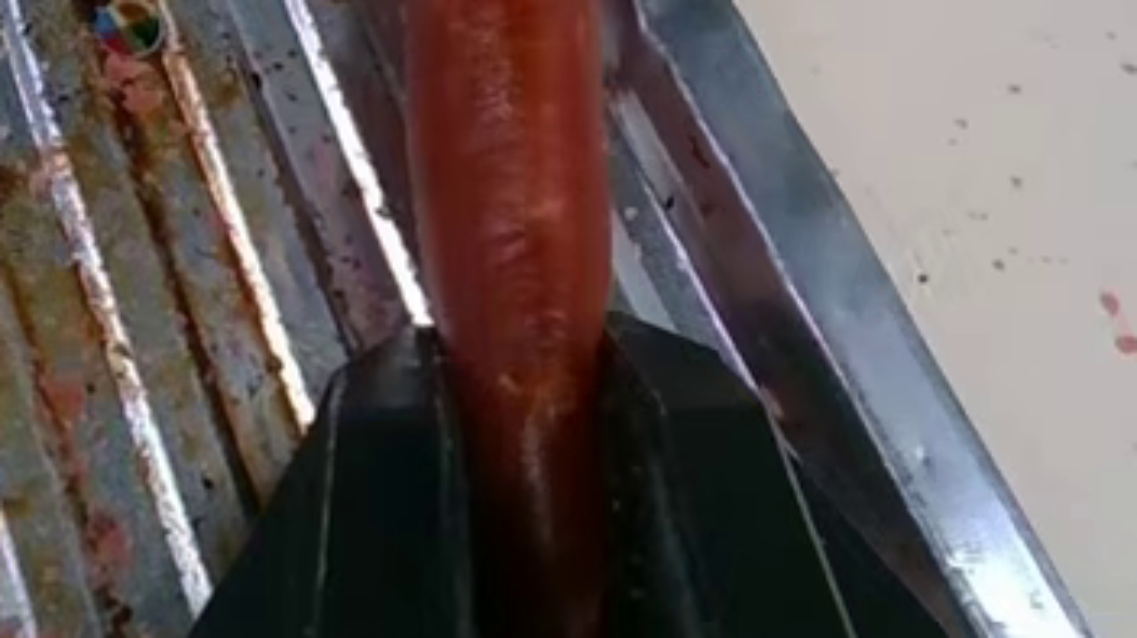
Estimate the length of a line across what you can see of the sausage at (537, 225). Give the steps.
True size: about 1.5 cm
Endpoints: (418, 228), (609, 224)
Size in pixels = sqrt((609 - 418)^2 + (228 - 224)^2) = 191 px
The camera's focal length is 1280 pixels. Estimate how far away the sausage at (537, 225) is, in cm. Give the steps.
Distance = focal length * true size / size in pixels = 1280 * 1.5 / 191 = 10.1 cm
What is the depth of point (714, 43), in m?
0.126
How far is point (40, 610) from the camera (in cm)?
9.5
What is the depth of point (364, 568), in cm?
6.9
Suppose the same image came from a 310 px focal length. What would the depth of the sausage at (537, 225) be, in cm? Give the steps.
Distance = focal length * true size / size in pixels = 310 * 1.5 / 191 = 2.4 cm
